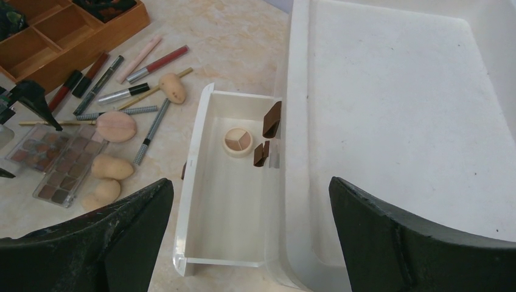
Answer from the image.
To get to the spot where the small round compact at [237, 141] is, the brown clip at [273, 117] should go, by the camera's axes, 47 millimeters left, 17 millimeters down and 191 millimeters forward.
To get to the spot where the eyeshadow palette at [56, 190] is, the small round compact at [237, 141] should go, by the camera's axes, 266 millimeters left, 73 millimeters down and 40 millimeters back.
the wooden tray at [58, 47] is the destination; in depth from the camera, the brown clip goes farther
For the wooden tray at [58, 47] to get to the brown clip, it must be dragged across the image to the right.
Vertical direction of the brown clip from the wooden tray at [58, 47] in the frame: down
